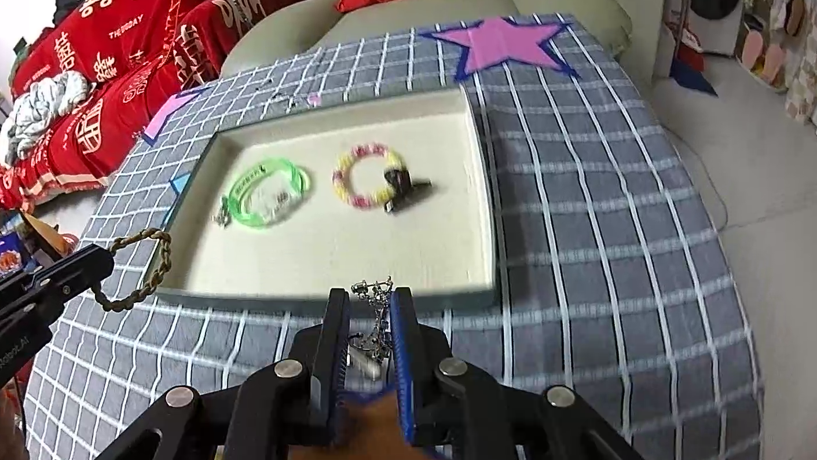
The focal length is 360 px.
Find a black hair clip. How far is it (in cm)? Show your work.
Location: (406, 193)
Edge pixels: (407, 170), (408, 206)
Size in pixels = sqrt((408 - 407)^2 + (206 - 170)^2) = 36 px
True size ≈ 3.0 cm
Distance = focal length * true size / size in pixels = 360 * 3.0 / 36 = 30.0 cm
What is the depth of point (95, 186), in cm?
142.7
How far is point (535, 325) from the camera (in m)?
0.202
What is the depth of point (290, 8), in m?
0.927
